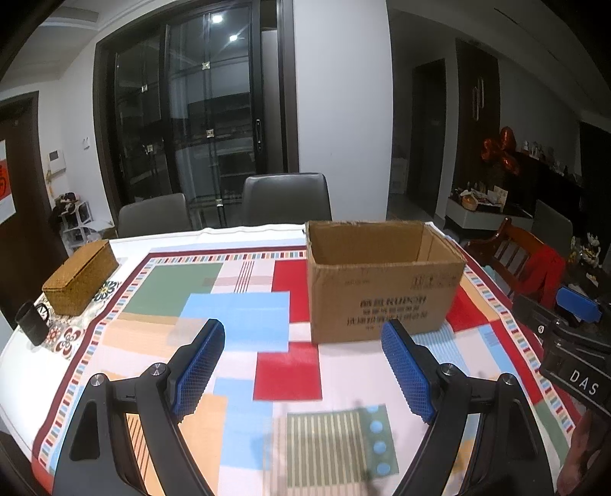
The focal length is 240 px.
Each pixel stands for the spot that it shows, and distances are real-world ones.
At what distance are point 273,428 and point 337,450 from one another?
8.7 cm

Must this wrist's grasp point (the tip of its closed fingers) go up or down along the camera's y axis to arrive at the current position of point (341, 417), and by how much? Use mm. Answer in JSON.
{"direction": "down", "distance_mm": 172}

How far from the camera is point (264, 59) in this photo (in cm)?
106.3

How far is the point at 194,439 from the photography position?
0.217m

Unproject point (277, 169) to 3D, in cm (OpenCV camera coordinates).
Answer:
(-16.5, -59.2, 147.0)

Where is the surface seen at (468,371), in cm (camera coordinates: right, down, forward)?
(27.0, 18.2, 28.0)

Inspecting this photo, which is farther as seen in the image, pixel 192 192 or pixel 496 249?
pixel 192 192

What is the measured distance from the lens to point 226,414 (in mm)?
256

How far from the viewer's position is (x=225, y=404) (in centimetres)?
27.0

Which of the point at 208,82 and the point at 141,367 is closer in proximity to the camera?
the point at 141,367

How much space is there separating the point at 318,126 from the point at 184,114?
3.029 feet

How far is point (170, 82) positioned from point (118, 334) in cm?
164.1

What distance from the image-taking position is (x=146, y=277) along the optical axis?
534 mm

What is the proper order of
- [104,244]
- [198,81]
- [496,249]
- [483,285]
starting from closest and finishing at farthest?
[483,285] < [104,244] < [496,249] < [198,81]

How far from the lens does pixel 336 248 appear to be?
428 millimetres

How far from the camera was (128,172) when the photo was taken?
143.6 cm

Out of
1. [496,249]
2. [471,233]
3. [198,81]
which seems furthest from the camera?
[471,233]

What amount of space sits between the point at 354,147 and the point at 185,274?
122.0 centimetres

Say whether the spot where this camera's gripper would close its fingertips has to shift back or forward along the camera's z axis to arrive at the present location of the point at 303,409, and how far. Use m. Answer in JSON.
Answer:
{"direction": "forward", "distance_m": 0.137}

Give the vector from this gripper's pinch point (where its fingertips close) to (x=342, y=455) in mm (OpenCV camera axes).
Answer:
(48, 202, 76)

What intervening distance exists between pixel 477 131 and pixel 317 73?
1961mm

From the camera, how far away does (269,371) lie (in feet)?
1.053

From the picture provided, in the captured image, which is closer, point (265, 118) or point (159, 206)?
point (159, 206)

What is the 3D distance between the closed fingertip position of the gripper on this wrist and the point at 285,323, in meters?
0.286

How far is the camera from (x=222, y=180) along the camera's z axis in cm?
151.8

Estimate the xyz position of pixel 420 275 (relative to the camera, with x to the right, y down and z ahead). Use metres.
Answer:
(0.158, 0.021, 0.287)

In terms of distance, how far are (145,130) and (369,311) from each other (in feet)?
6.208
